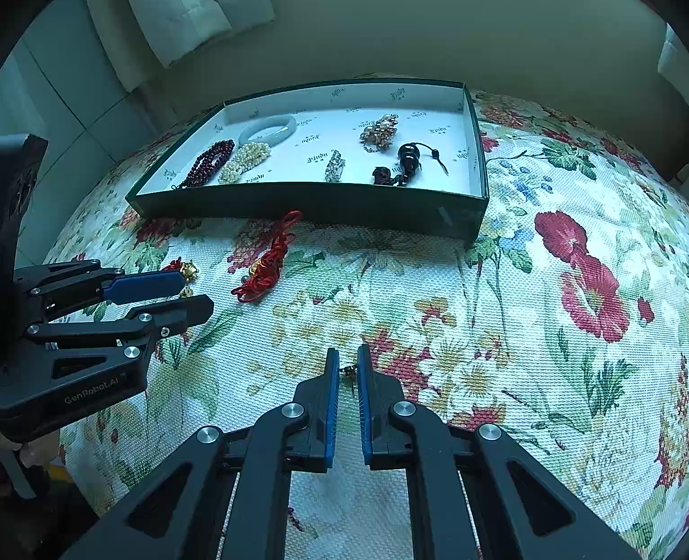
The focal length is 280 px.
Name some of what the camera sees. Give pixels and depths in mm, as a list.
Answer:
- small earring (349, 372): 127 mm

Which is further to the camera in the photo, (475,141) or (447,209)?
(475,141)

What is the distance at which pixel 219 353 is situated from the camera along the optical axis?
144mm

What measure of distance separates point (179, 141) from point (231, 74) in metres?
0.371

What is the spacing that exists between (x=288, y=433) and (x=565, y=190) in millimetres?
254

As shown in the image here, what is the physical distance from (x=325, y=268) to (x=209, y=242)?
0.104 meters

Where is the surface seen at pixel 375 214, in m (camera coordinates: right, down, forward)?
(0.019, -0.039, 0.161)

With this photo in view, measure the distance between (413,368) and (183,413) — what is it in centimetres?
13.1

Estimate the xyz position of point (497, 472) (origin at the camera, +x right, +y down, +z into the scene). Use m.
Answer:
(0.038, 0.047, 0.048)

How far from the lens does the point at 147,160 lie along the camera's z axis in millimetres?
369

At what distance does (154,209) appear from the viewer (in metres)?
0.223

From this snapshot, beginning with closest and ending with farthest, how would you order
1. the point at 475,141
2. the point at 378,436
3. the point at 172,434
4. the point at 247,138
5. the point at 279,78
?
the point at 378,436
the point at 172,434
the point at 475,141
the point at 247,138
the point at 279,78

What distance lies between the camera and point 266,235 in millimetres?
188

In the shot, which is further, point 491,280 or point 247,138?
point 247,138

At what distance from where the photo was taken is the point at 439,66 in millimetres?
378

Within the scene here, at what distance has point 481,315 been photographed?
0.131 m

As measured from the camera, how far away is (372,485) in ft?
0.315

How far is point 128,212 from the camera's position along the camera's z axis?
27.3cm
